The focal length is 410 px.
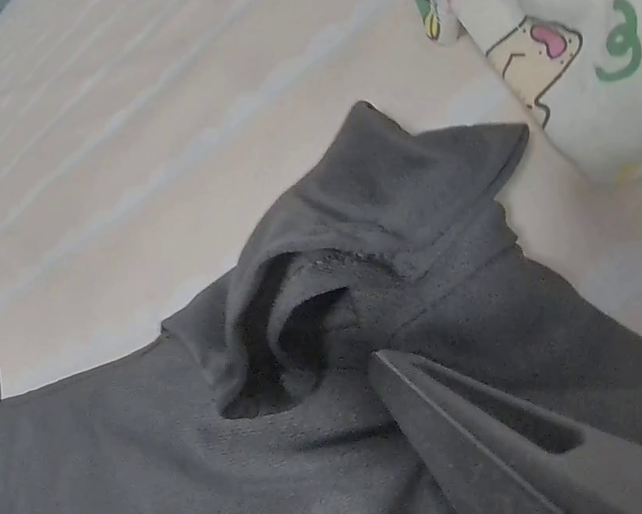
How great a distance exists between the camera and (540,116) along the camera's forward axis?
122mm

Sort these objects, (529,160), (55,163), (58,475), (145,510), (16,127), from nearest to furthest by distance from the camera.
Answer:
1. (529,160)
2. (145,510)
3. (58,475)
4. (55,163)
5. (16,127)

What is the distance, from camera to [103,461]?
6.63 inches

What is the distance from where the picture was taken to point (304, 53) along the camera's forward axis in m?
0.188

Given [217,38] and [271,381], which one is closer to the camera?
[271,381]

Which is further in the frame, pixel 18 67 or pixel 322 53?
pixel 18 67

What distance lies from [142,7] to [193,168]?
207mm

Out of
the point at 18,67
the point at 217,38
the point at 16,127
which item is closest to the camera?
the point at 217,38

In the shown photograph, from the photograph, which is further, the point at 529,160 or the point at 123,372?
the point at 123,372

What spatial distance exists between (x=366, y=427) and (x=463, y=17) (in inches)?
5.42

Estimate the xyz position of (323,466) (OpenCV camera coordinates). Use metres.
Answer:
(0.004, 0.068, 0.134)

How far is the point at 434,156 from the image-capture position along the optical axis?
0.138m

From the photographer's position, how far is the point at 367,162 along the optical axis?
14.4cm

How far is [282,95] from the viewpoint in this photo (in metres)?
0.188

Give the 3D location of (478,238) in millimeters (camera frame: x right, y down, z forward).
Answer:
(48, -4, 129)

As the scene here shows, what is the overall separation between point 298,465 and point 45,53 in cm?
50.8

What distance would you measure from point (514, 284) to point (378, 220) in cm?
4.6

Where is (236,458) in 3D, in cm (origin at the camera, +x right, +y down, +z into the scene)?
(-2.7, 7.5, 14.6)

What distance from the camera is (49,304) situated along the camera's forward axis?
8.82 inches

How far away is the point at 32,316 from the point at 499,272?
0.866 feet

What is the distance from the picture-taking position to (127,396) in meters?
0.174

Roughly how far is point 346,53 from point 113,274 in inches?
6.54

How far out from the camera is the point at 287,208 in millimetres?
146
